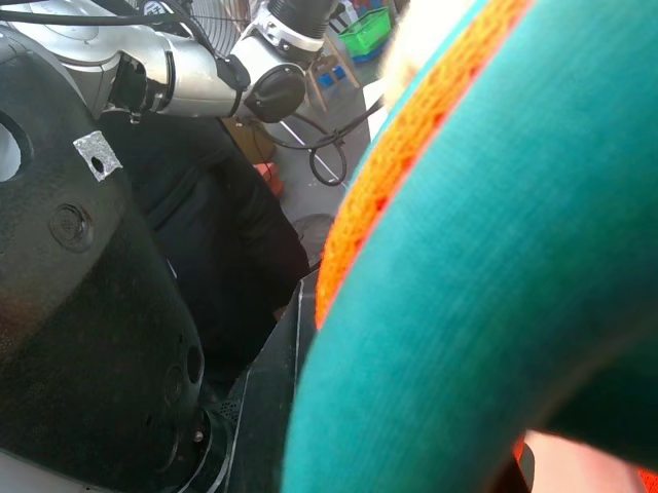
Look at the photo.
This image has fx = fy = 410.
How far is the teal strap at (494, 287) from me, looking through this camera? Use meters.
0.048 meters
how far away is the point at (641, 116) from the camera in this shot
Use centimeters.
4.3 centimeters
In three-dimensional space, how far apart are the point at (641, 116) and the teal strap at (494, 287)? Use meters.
0.024 meters
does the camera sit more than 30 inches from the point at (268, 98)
nope
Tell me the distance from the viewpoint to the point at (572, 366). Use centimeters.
5.3 centimeters
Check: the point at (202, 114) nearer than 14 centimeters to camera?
nope
